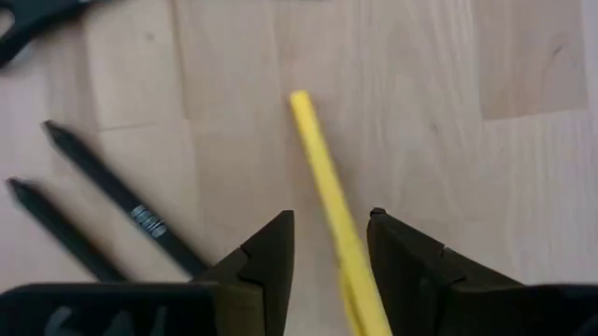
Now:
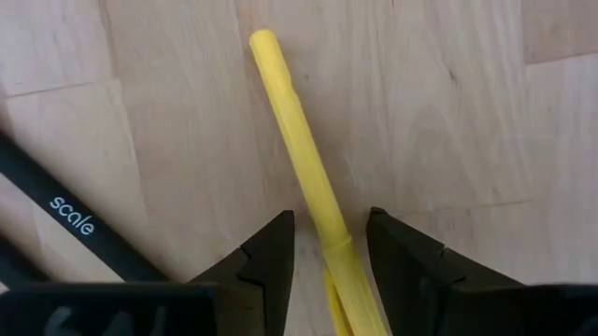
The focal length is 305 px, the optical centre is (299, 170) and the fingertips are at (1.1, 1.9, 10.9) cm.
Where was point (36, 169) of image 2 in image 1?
[120, 185]
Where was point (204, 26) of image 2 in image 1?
[255, 85]
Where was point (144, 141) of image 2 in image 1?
[204, 163]
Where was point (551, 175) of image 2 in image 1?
[505, 199]
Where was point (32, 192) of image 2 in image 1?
[114, 203]
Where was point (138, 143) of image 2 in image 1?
[199, 165]
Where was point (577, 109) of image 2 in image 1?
[521, 154]
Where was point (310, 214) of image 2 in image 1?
[330, 221]
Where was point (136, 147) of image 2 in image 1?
[197, 168]
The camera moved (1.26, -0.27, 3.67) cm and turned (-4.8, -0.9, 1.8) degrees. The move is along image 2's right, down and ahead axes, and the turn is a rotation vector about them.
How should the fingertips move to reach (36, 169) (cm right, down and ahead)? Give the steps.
In image 1: (120, 185)
Lens distortion: small
With the camera's turn undone = (120, 185) rotated by (4.8, 0.9, -1.8) degrees = (127, 165)
Parallax in x = 127 − 36 = 91 px
Pixels from centre = 127 − 299 = -172 px
Depth = (focal length × move right − pixels from centre × move ahead) / parallax = (305 × 1.26 − (-172) × 3.67) / 91 = (384.3 − (-631.24)) / 91 = 1015.54 / 91 = 11.2 cm
Right of the camera = (x − centre x) × depth / focal length = (36 − 299) × 11.2 / 305 = -9.7 cm
Down from the camera = (y − centre y) × depth / focal length = (169 − 170) × 11.2 / 305 = 0.0 cm
Offset = (right, down, depth) − fingertips = (-9.7, 0.0, 11.2) − (1.1, 1.9, 10.9) = (-10.8, -1.9, 0.3) cm
Between the fingers? no
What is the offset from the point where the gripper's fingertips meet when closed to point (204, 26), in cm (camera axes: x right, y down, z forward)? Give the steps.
In image 1: (255, 85)
Lens distortion: small
With the camera's turn undone = (255, 85) rotated by (4.8, 0.9, -1.8) degrees = (256, 58)
Parallax in x = 256 − 204 = 52 px
Pixels from centre = 256 − 299 = -43 px
Depth = (focal length × move right − pixels from centre × move ahead) / parallax = (305 × 1.26 − (-43) × 3.67) / 52 = (384.3 − (-157.81)) / 52 = 542.11 / 52 = 10.4 cm
Right of the camera = (x − centre x) × depth / focal length = (204 − 299) × 10.4 / 305 = -3.2 cm
Down from the camera = (y − centre y) × depth / focal length = (26 − 170) × 10.4 / 305 = -4.9 cm
Offset = (right, down, depth) − fingertips = (-3.2, -4.9, 10.4) − (1.1, 1.9, 10.9) = (-4.3, -6.8, -0.5) cm
Between the fingers? no
